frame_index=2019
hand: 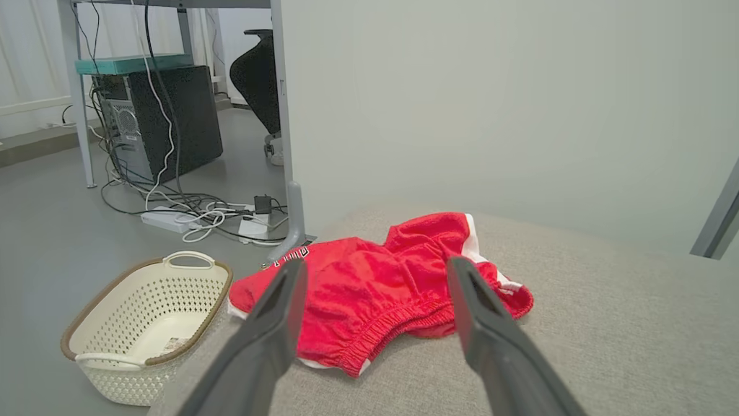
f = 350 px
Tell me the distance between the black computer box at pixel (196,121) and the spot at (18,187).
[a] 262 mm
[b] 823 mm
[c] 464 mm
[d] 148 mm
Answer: [b]
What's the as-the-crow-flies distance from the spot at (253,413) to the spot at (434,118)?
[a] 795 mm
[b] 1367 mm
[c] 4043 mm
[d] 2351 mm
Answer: [a]
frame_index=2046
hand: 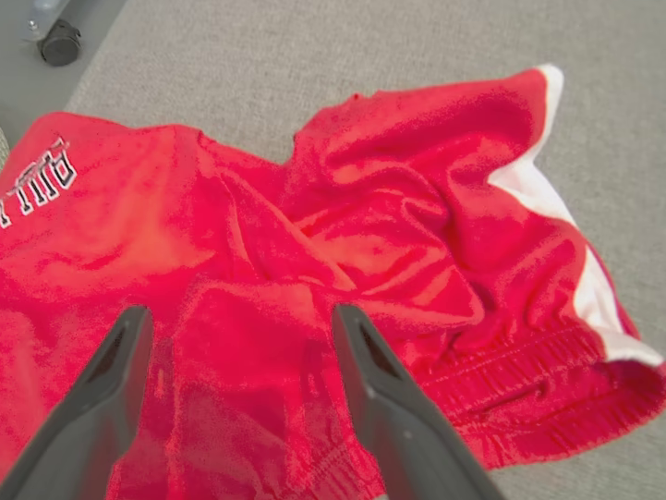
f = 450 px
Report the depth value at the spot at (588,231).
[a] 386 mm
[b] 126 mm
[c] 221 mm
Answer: [c]
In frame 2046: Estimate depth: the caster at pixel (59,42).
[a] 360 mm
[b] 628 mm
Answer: [b]
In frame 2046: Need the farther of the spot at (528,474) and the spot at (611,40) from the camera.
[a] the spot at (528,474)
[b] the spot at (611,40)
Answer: [b]
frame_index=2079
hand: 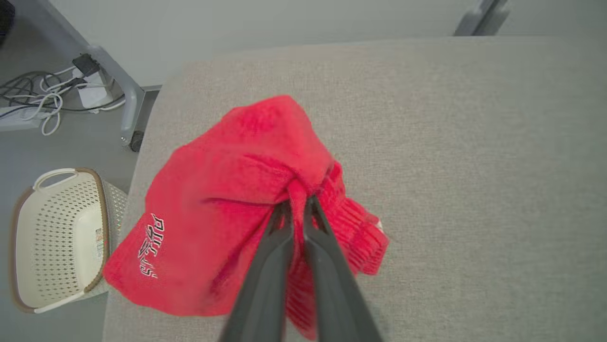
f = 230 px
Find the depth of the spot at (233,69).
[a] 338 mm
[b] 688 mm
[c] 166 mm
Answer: [a]
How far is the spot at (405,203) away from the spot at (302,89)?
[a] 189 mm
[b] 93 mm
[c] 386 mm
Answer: [a]
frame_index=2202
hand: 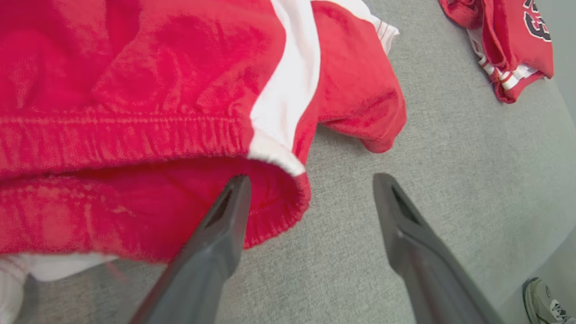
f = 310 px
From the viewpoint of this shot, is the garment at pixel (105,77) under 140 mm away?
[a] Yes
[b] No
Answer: [a]
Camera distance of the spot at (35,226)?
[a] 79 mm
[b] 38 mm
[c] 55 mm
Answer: [a]
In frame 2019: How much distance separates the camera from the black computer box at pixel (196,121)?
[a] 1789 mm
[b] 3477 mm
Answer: [a]
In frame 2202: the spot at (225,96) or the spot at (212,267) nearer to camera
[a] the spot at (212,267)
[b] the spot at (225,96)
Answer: [a]
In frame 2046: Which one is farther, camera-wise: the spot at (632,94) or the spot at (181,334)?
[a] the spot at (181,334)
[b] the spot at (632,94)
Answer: [b]
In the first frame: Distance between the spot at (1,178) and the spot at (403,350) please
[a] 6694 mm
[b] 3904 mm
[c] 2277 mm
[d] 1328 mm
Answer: [c]
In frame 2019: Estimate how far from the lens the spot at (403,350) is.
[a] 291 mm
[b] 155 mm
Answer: [a]
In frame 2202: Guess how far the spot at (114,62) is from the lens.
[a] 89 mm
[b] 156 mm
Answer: [a]
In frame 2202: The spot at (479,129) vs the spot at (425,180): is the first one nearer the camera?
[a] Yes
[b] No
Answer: [b]
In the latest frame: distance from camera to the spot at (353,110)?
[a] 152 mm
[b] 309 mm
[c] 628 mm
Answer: [a]
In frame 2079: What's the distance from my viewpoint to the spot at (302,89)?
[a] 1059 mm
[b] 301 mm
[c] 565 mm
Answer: [b]
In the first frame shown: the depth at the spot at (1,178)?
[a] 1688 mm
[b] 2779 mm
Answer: [a]
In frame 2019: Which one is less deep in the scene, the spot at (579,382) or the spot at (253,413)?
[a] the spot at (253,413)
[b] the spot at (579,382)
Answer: [a]
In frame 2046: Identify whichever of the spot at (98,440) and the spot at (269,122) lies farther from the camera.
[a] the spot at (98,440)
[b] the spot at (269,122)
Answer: [b]
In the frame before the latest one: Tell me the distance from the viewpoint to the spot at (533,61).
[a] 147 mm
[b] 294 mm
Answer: [b]
